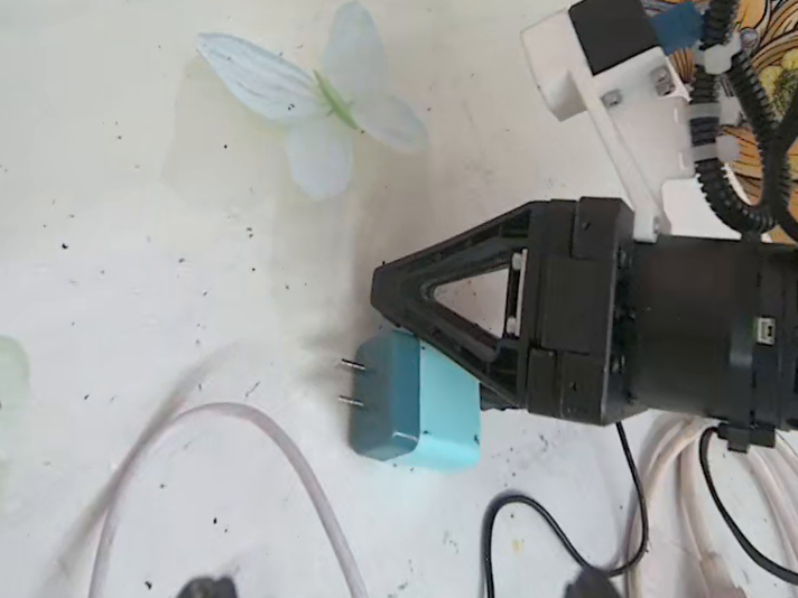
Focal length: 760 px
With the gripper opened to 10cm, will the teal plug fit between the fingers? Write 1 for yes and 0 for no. 1
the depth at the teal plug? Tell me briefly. Maybe 27.5cm.
